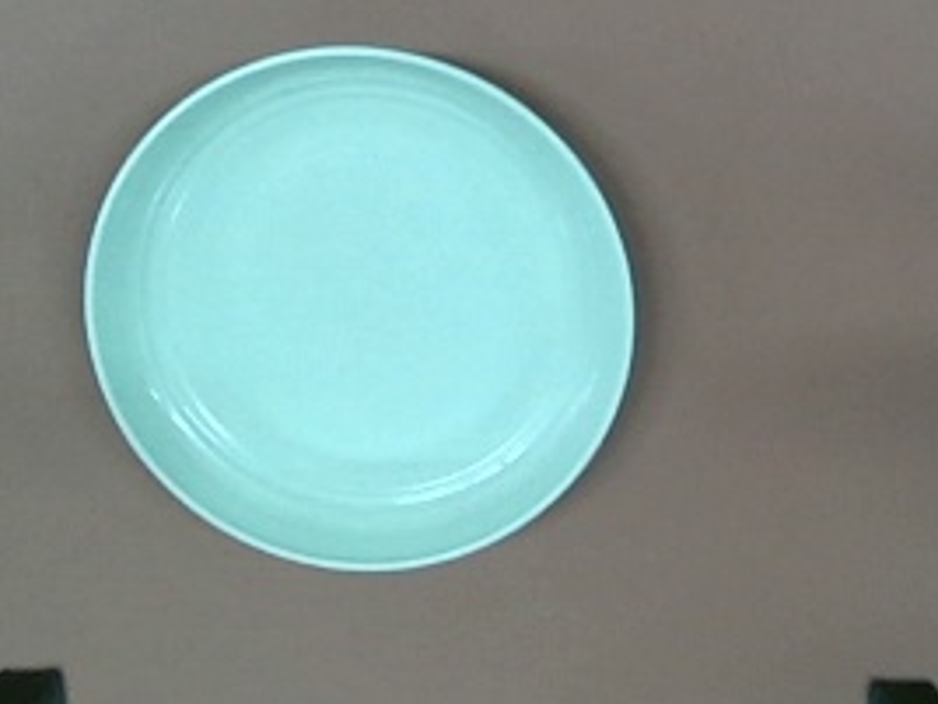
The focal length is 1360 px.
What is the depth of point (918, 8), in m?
0.482
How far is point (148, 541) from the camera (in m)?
0.540
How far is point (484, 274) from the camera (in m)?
0.504
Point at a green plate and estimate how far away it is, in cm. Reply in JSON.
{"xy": [358, 309], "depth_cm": 50.9}
